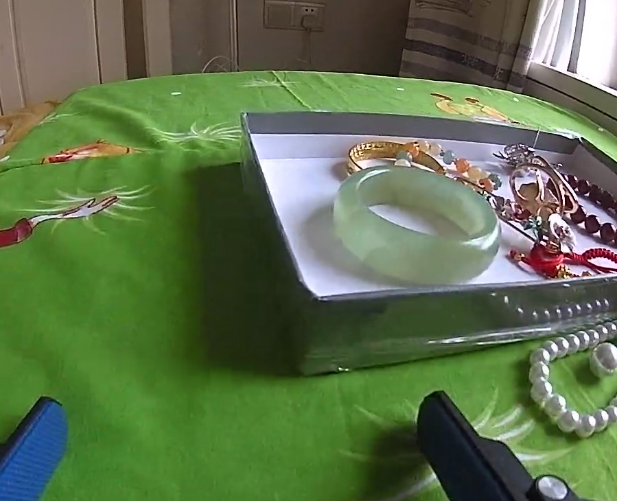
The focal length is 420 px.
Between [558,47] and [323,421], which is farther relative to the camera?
[558,47]

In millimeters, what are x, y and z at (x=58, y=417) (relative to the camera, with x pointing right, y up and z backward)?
(-68, -46, -95)

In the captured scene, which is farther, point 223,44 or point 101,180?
point 223,44

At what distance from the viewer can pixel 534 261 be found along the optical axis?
0.606 ft

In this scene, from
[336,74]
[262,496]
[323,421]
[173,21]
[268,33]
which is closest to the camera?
[262,496]

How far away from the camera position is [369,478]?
3.98 inches

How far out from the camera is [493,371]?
0.14m

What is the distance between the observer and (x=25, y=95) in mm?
956

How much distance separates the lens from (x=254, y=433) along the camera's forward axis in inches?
4.32

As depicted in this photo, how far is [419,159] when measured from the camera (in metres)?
0.27

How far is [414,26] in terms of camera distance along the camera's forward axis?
3.115 feet

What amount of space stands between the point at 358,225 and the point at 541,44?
0.88 metres

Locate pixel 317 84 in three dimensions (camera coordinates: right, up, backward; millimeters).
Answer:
(15, 198, -479)

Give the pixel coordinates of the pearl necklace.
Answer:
[537,385]

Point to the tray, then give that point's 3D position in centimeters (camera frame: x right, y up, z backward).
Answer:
(505, 326), at (7.0, -2.5, -13.6)

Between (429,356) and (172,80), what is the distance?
0.47 meters

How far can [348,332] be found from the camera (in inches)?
4.66

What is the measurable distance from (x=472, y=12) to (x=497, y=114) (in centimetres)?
59.3

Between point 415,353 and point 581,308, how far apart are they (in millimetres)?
76
